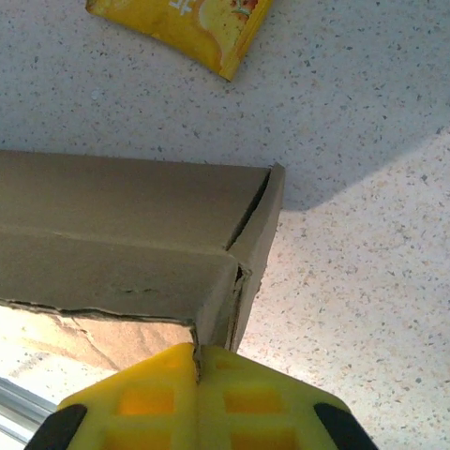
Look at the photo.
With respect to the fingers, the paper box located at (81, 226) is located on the left.
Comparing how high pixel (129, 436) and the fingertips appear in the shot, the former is lower.
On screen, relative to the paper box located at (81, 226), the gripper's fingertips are lower.
